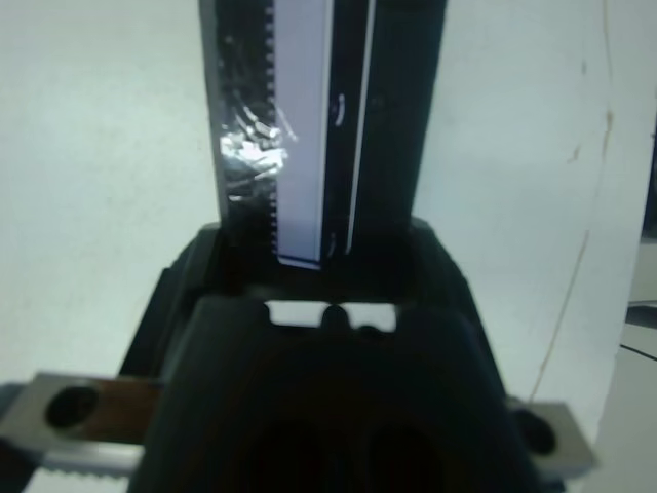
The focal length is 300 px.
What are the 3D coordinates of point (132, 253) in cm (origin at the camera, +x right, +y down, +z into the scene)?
(-8.4, 0.2, 14.1)

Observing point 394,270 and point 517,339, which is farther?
point 517,339

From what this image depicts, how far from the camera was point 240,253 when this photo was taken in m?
0.10

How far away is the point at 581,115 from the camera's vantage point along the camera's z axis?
172mm

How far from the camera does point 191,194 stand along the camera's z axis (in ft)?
0.47

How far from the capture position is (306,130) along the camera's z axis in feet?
0.27

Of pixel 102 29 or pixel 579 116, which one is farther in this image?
pixel 579 116

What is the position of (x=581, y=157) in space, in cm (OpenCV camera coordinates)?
(15.9, -5.4, 17.6)

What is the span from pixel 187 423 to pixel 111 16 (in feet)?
0.54

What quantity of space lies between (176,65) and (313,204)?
0.333ft

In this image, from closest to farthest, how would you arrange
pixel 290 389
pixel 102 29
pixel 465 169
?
pixel 290 389, pixel 102 29, pixel 465 169

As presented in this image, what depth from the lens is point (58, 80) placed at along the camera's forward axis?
0.13 m

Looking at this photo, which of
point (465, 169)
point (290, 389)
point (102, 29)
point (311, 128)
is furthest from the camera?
point (465, 169)

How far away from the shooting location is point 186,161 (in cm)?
14.0

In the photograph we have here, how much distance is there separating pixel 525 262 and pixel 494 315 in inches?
1.43

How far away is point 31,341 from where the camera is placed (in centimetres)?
14.0

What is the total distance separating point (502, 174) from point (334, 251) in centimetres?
12.9

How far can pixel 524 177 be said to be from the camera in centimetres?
17.1

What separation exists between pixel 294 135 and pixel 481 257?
0.460 feet

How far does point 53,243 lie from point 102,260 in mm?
21

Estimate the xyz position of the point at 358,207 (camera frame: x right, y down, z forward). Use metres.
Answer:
(0.014, -0.012, 0.091)

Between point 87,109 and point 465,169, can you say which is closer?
point 87,109

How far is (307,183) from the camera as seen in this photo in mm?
88
